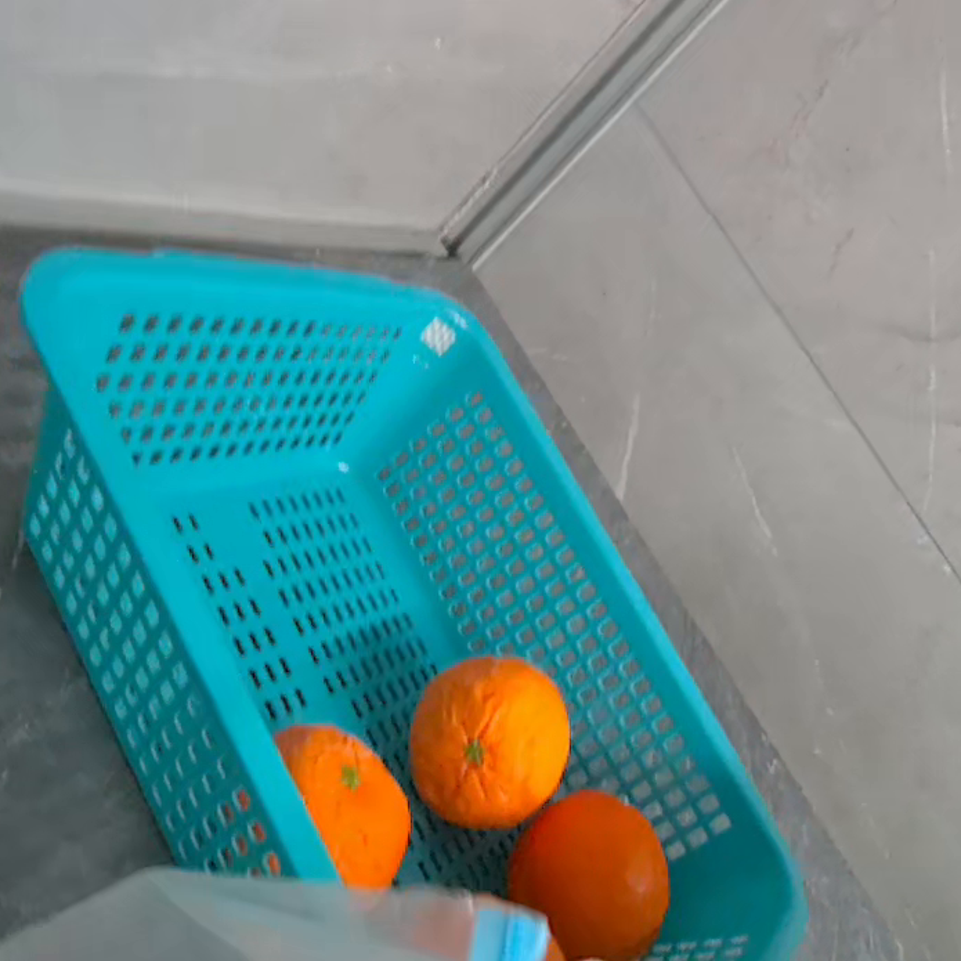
Between the orange at column 495, row 733 and the teal basket at column 311, row 519, the one lying at greater depth is the teal basket.
From the image, the width of the orange at column 495, row 733 is estimated at 72 millimeters.
